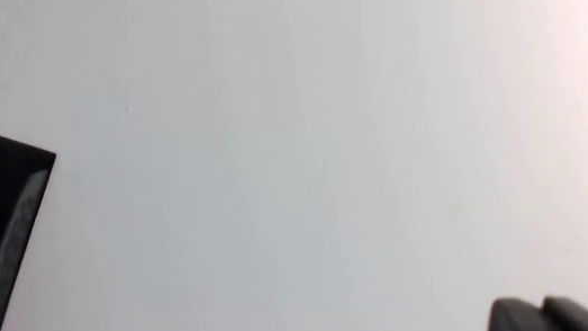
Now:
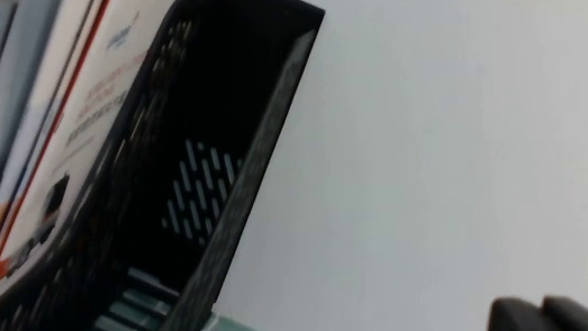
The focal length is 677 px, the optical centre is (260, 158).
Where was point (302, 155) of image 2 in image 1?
[44, 282]
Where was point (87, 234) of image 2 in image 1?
out of view
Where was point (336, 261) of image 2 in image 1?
out of view
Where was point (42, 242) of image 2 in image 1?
out of view
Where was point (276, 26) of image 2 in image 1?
[11, 168]
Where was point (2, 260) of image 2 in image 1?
out of view
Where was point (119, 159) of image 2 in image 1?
out of view
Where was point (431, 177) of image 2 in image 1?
[160, 285]
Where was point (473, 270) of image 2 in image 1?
out of view
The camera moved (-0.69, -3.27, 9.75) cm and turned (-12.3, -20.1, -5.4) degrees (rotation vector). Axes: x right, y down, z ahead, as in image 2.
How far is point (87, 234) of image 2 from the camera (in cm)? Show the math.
In image 1: out of view, so can't triangulate
Estimated depth ≈ 47.6 cm
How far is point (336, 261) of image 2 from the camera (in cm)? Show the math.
In image 1: out of view, so can't triangulate
Estimated depth ≈ 56.9 cm
